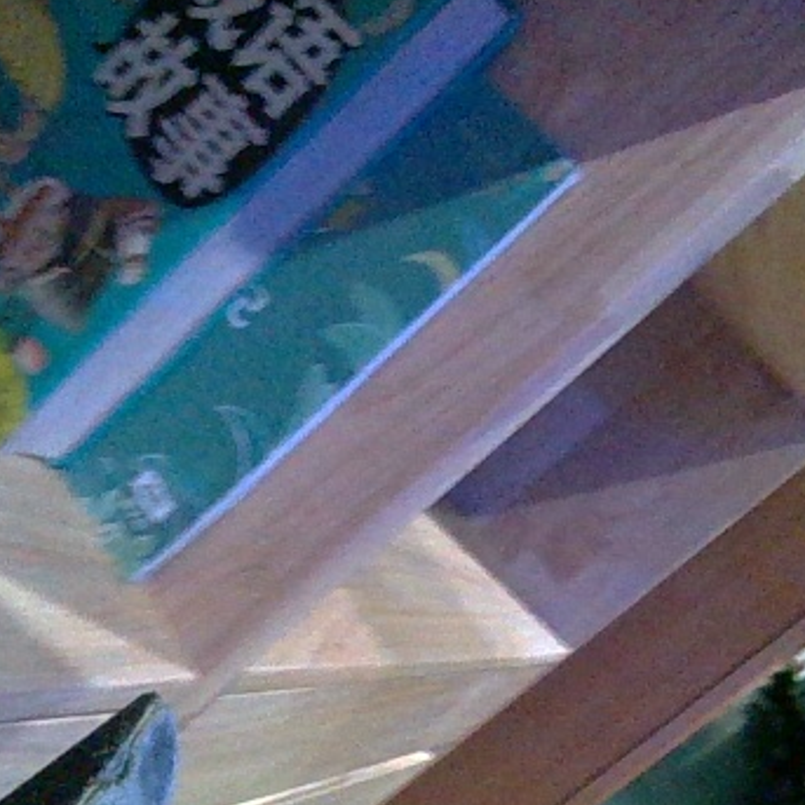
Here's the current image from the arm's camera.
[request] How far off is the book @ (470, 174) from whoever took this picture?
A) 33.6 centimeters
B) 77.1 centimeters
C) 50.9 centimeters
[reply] A)
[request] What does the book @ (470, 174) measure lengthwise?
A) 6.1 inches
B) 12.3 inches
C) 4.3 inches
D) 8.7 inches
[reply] D)
